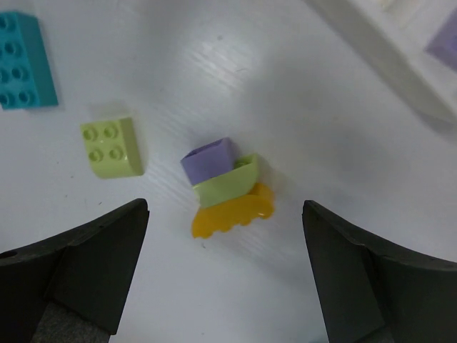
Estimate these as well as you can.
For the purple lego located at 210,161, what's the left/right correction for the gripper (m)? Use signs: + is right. -0.011
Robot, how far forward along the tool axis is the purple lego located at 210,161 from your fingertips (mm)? 44
